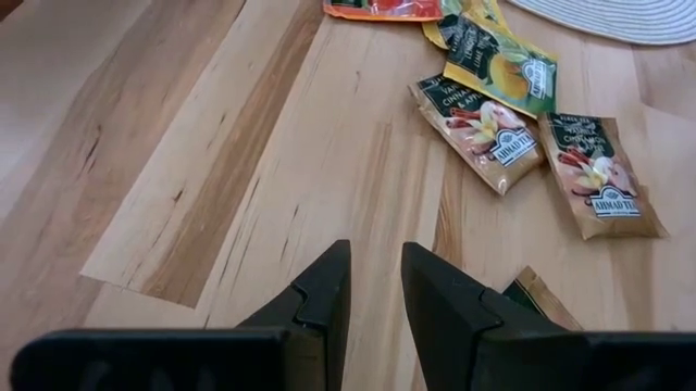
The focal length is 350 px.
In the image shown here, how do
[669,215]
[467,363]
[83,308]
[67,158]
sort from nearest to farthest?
[467,363] < [83,308] < [67,158] < [669,215]

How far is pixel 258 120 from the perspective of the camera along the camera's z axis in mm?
171

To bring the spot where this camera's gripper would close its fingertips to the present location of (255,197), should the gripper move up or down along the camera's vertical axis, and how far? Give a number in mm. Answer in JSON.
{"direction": "up", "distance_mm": 20}

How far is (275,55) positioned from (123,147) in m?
0.089

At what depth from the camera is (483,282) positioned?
0.519ft

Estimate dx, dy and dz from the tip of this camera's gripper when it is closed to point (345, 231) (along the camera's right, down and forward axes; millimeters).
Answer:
(-12, -4, 46)

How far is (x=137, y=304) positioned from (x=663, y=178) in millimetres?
284

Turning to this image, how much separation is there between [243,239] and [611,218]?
0.183 meters

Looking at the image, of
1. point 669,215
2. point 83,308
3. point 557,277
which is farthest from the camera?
point 669,215

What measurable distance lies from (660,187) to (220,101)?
0.831 ft

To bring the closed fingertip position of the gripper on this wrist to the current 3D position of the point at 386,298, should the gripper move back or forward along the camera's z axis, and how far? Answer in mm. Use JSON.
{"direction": "forward", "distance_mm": 37}

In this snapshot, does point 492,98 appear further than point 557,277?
Yes

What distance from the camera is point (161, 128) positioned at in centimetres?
15.8

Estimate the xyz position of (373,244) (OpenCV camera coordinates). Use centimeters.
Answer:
(1.0, 2.0, 15.6)

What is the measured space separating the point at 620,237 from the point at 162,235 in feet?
0.728

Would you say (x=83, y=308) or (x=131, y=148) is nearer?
(x=83, y=308)

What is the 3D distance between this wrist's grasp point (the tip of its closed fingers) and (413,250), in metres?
0.015

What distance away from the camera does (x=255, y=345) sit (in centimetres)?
3.4

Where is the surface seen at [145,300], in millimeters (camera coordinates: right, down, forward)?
(-75, 37, 128)

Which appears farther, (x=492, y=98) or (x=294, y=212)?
(x=492, y=98)

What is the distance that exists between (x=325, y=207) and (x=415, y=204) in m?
0.044

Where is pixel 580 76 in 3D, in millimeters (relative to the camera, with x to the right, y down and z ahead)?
(155, -83, 235)

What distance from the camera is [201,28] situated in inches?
7.38

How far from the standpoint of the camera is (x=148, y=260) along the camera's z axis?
13.5 cm

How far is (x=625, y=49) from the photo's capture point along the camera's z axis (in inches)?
10.25

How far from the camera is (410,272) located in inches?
3.63

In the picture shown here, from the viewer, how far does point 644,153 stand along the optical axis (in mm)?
216
